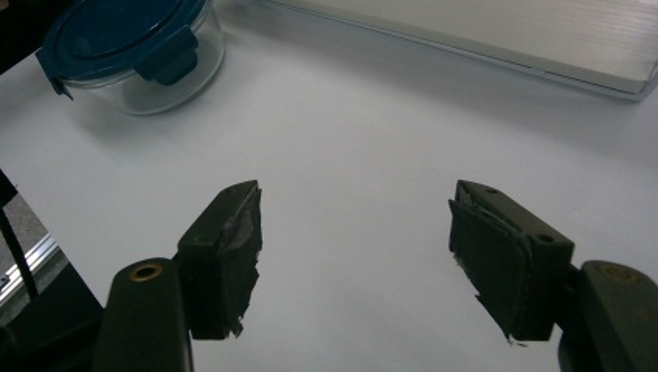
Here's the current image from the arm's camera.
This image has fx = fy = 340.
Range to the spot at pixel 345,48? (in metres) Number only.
0.292
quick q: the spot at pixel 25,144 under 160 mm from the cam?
nope
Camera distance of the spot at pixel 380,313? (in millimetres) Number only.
182
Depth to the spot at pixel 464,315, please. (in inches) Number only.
6.8
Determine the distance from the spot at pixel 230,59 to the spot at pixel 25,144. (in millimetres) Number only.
216
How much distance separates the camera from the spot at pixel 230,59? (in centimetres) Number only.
32.2
